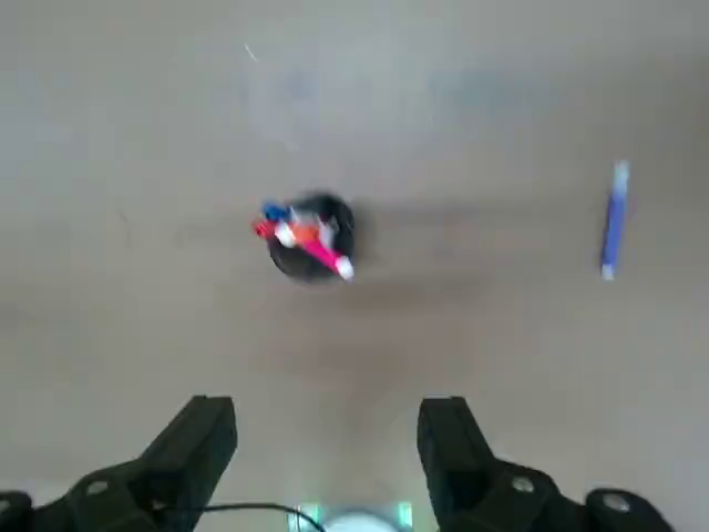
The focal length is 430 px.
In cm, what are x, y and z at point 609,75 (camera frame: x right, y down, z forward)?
(28.1, -21.7, 47.4)

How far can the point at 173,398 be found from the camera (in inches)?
24.24

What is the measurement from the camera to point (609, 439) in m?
0.61

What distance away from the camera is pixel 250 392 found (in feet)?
2.00

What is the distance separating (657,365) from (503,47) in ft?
1.51

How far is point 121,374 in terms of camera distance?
1.996ft

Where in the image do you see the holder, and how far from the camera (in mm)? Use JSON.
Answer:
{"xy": [312, 236], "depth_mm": 436}

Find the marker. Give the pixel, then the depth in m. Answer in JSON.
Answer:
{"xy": [613, 218], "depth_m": 0.519}

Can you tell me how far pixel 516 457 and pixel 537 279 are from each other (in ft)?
0.91

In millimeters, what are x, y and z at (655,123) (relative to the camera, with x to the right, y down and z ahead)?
(341, -169, 486)

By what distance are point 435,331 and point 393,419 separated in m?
0.15

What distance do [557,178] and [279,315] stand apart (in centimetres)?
38.7

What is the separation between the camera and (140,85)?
0.49 metres

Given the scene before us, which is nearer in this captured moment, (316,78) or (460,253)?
(316,78)

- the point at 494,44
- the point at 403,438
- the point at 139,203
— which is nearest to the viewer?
the point at 494,44

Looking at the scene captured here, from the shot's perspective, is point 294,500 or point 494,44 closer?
point 494,44

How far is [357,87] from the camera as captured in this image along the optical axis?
0.49 m

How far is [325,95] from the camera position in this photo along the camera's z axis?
1.609 ft

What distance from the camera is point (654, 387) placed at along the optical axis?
58.6cm
